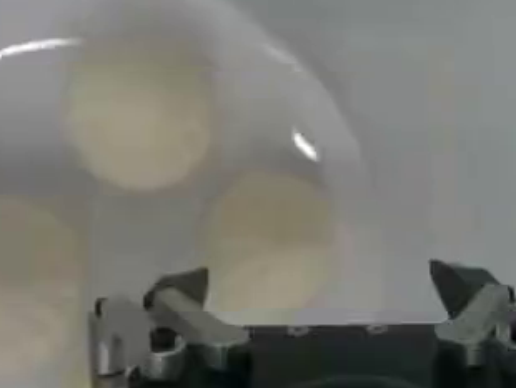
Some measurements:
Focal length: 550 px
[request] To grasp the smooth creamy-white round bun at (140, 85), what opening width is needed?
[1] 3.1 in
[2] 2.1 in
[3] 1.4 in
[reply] [1]
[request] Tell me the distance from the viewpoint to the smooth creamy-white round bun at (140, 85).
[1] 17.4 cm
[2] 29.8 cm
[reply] [2]
